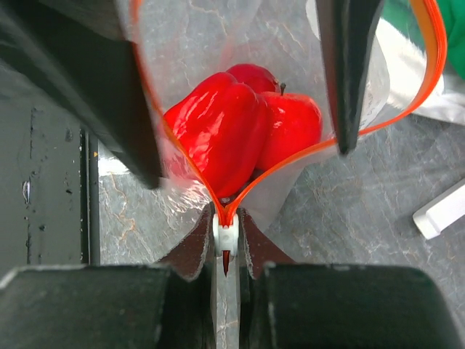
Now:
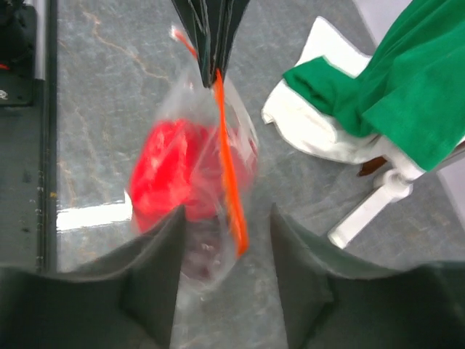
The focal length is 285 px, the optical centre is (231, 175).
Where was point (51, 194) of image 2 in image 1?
[93, 154]
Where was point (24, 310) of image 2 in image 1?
on the gripper
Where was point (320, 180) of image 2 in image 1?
[411, 145]
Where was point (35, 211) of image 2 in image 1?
[78, 172]
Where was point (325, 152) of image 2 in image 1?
[426, 108]
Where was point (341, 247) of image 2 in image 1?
[431, 236]
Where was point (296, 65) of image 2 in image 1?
out of view
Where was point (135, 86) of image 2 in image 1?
[180, 26]
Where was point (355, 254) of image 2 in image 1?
[450, 244]
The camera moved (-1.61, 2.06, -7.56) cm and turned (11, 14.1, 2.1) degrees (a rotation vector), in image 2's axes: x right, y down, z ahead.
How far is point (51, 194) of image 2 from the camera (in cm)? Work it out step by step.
Same point in image 1: (93, 154)
Lens distortion: small
Corrected for the turn = (93, 154) rotated by (-11, -14.1, -2.1) degrees = (-9, 218)
Disparity in x = -9 - 51 = -60 px
Pixels from centre = -9 - 231 = -240 px
Depth = (focal length · move right - pixels from centre · move ahead) / disparity = (285 · (-1.61) - (-240) · (-7.56)) / (-60) = (-458.85 - 1814.4) / (-60) = -2273.25 / (-60) = 37.9 cm
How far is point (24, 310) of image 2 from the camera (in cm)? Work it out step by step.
Same point in image 1: it moves with the camera, so can't triangulate
Estimated depth ≈ 3.8 cm
